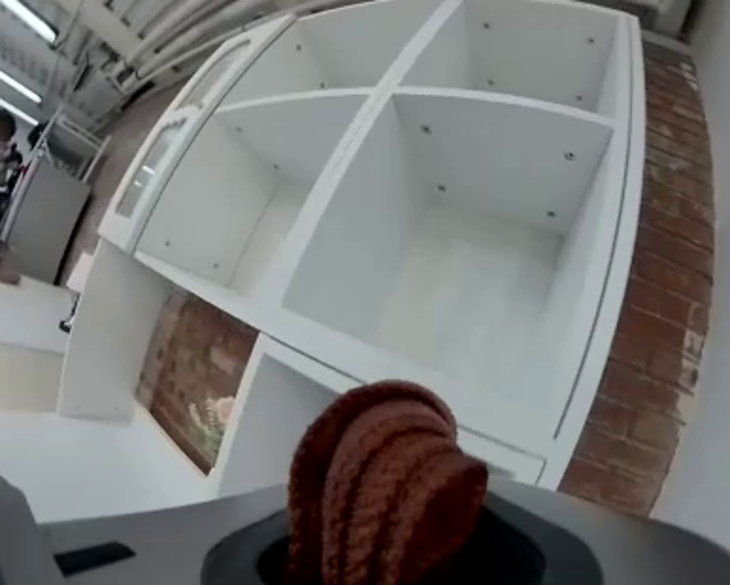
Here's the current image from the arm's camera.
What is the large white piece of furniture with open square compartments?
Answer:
A shelving unit or cabinet
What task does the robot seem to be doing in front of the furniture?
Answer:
It seems to be wiping or putting away a cloth at the white shelves.
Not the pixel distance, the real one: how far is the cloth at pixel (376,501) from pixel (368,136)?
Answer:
Roughly 359 millimetres.
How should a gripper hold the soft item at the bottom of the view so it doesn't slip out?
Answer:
Firmly, with a good bunch gripped
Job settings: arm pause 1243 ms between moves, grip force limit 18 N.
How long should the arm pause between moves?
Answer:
1243 ms
